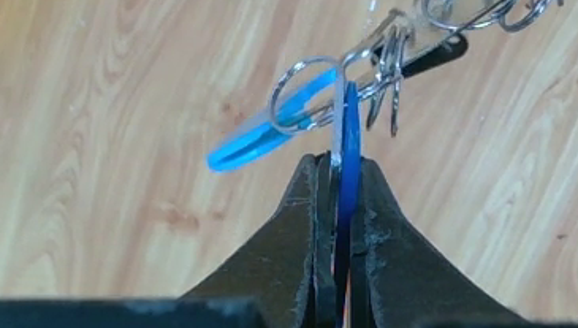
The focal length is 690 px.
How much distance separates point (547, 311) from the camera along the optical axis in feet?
1.427

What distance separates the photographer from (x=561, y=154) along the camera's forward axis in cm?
41.1

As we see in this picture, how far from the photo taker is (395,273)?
0.277 feet

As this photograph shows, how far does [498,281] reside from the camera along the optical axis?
1.450ft

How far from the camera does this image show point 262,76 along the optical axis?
0.468 meters

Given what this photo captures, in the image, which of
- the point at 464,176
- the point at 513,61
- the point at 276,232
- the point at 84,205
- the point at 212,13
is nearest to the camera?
the point at 276,232

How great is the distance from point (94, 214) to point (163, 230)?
0.060 m

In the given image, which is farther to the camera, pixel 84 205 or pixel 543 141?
pixel 84 205

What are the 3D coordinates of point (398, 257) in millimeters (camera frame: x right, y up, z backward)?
(14, -12, -90)

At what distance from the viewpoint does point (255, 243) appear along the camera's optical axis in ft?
0.317

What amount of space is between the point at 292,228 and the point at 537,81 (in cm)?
34.7

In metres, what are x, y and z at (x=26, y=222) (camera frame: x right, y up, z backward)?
(-0.205, -0.044, -0.564)

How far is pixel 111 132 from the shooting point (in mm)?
519

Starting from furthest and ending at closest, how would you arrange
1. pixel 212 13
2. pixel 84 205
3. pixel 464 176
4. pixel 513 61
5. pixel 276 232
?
pixel 84 205, pixel 212 13, pixel 464 176, pixel 513 61, pixel 276 232

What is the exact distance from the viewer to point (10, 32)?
533 mm

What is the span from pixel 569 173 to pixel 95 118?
13.24 inches

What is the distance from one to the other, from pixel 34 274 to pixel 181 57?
0.722 ft

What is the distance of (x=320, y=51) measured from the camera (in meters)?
0.450

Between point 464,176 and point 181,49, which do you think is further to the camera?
point 181,49

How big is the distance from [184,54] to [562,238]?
281 millimetres

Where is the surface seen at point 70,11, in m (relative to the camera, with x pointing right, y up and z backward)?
(-0.161, 0.113, -0.510)

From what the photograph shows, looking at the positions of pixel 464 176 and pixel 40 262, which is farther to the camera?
pixel 40 262

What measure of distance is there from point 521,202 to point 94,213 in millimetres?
314
